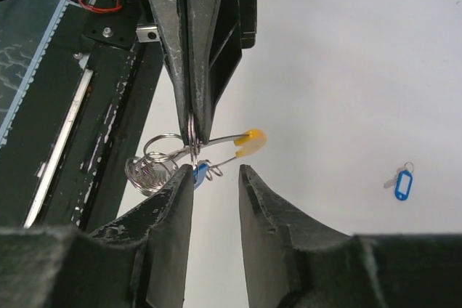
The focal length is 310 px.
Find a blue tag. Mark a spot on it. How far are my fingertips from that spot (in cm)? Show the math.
Where the fingertips would meet: pixel (215, 172), depth ≈ 14.9 cm
Blue tag: pixel (405, 177), depth ≈ 47.9 cm
Ahead = object depth − fingertip depth = 47.9 − 14.9 = 33.0 cm
Right of the fingertips ≈ 29.0 cm
Down from the fingertips ≈ 4.7 cm
Distance = √(ahead² + right² + down²) = √(33.0² + 29.0² + 4.7²) = 44.2 cm
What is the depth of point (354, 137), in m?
0.486
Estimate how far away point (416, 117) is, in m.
0.520
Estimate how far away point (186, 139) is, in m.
0.156
